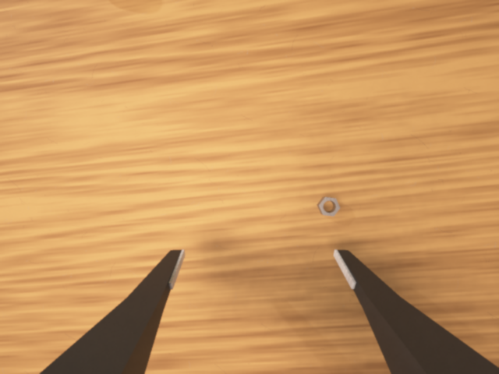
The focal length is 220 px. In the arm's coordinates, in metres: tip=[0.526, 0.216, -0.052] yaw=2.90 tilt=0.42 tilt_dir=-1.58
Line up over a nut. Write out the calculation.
Nut: at (334, 209)
Spot straight below the gripper: (261, 240)
Error right in the picture ~ 0.052 m
Error up in the picture ~ 0.025 m
Picture right, in the arm's axes = (cos(yaw), sin(yaw)) = (cos(2.90), sin(2.90)) = (-0.971, 0.239)
Picture up, in the arm's axes = (-sin(yaw), cos(yaw)) = (-0.239, -0.971)
Move = error right * picture right + error up * picture up = 0.052 * (-0.971, 0.239) + 0.025 * (-0.239, -0.971) = (-0.056, -0.012) m
Target = tip + move = (0.526, 0.216) + (-0.056, -0.012) = (0.470, 0.204) m
Length of the move = sqrt((-0.056)**2 + (-0.012)**2) = 0.057 m
Lined up to begin with (within 0.02 m)? 0.057 >= 0.02, so no
